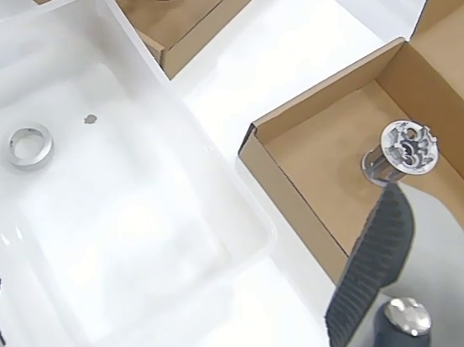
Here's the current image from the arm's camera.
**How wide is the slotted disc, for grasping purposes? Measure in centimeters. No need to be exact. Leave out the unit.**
5

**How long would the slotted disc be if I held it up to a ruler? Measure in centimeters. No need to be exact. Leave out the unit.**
8

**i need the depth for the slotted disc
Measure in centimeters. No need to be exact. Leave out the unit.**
39

